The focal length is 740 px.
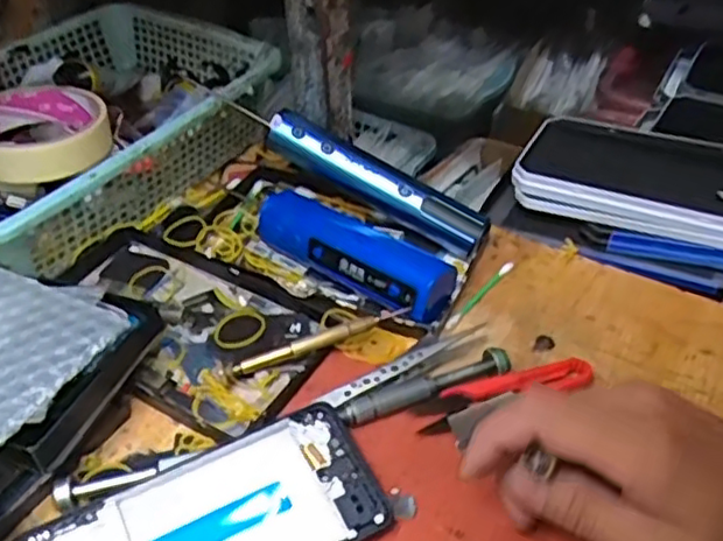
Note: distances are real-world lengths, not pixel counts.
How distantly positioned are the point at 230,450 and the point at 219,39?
331 mm

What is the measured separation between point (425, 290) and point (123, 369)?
0.550 feet

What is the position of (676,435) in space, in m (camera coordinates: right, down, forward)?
(0.117, 0.061, 0.273)

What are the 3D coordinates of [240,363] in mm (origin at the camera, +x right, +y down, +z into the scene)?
(-65, 50, 398)

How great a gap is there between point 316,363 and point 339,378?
0.017 m

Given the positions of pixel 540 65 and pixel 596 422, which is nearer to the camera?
pixel 596 422

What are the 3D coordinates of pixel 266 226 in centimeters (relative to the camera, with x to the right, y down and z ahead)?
(-6.0, -2.8, 46.8)

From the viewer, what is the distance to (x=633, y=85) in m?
0.665

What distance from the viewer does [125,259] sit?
0.481m

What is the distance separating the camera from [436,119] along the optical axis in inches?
30.17

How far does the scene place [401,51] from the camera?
0.827 m

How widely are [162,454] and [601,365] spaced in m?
0.238

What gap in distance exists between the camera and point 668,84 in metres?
0.632

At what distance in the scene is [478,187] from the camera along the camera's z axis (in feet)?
2.234

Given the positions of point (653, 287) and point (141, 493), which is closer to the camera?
point (141, 493)

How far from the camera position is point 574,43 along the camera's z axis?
2.650 ft

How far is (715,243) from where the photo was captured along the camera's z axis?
1.473ft

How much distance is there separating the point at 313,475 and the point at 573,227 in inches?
9.81

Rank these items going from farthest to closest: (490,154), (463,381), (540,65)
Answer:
(540,65) → (490,154) → (463,381)

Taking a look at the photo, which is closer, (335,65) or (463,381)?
(463,381)

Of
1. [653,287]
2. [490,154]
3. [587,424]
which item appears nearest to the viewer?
[587,424]

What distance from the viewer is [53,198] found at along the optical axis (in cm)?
41.4

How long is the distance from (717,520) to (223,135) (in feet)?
1.297
